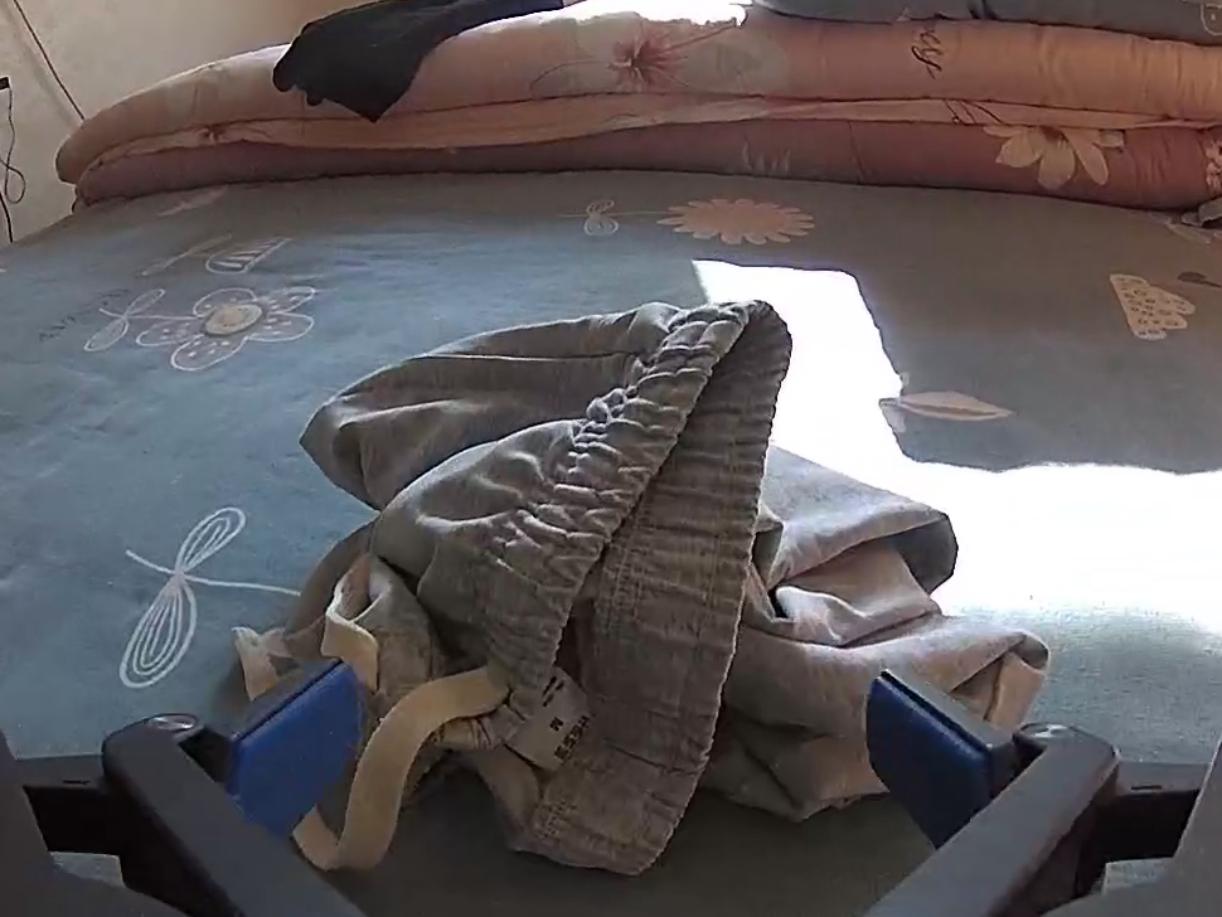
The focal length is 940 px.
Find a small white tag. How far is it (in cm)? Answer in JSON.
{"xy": [559, 722], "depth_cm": 28.7}
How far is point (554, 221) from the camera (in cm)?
92.0
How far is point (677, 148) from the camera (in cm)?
106.0
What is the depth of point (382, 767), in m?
0.25
